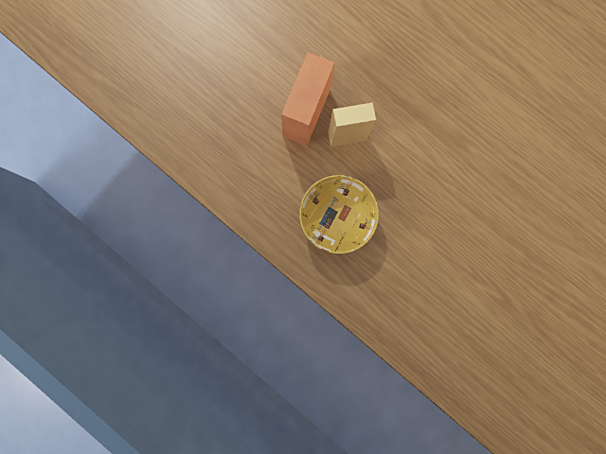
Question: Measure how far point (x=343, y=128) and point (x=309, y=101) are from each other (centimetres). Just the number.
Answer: 6.7

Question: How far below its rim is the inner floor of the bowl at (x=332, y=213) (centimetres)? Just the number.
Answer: 5.9

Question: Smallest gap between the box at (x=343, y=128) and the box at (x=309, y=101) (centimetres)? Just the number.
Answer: 2.4

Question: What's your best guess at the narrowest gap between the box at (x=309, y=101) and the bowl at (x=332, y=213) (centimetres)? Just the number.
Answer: 7.3

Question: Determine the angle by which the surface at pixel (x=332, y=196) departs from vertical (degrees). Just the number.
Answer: 50

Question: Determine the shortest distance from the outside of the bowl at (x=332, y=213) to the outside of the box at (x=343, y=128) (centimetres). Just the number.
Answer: 6.2

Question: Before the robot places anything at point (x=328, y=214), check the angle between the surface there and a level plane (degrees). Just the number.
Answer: 0

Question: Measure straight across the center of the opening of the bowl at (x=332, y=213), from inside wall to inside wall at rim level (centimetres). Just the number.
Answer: 12.5

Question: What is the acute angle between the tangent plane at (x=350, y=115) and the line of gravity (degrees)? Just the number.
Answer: 90

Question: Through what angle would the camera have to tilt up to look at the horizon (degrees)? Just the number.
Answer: 84

